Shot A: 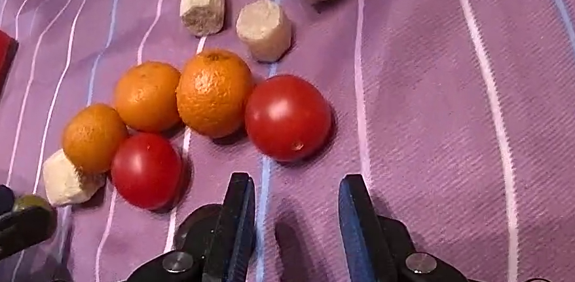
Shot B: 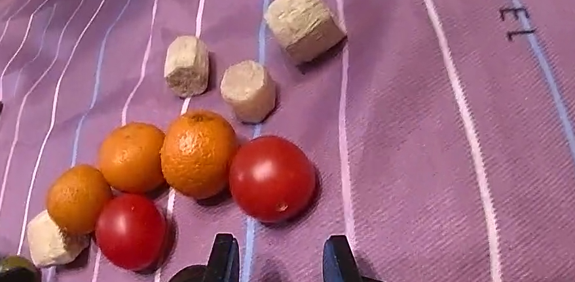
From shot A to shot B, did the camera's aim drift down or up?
Up
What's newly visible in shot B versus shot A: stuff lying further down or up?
Up
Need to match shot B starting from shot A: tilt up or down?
Up
